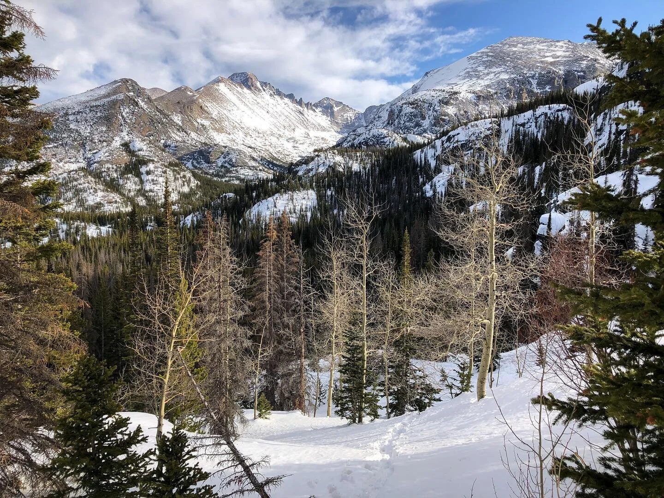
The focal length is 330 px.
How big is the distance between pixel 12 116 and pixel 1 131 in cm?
55

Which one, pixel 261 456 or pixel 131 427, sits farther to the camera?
pixel 131 427

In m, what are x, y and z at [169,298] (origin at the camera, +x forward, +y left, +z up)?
(11.10, 5.45, -1.65)

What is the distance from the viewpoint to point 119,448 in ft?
22.6

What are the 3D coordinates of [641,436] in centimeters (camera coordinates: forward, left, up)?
(313, -293, -178)

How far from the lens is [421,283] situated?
63.4ft

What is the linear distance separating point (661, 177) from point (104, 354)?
47200 millimetres

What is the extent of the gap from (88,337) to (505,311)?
150 ft

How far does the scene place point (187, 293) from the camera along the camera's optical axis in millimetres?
9617

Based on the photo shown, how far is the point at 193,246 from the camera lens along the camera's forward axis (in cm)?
7488

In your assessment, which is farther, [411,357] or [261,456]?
[411,357]

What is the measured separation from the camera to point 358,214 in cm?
1636

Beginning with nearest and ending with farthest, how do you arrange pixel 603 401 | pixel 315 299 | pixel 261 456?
pixel 603 401 < pixel 261 456 < pixel 315 299

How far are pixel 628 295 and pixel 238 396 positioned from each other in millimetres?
21846

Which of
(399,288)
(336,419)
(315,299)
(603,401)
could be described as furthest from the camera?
(315,299)

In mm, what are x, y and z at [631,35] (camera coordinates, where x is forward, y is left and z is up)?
(2846, -2585, 1838)

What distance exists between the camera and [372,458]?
959 centimetres

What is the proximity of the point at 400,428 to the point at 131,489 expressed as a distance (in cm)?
902

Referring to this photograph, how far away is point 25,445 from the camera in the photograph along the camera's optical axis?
8094 mm

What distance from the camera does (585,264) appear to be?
14.9 meters

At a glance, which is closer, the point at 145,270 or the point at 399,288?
the point at 399,288

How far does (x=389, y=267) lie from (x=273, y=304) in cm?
1081

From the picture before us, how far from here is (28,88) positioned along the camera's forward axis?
7.55m
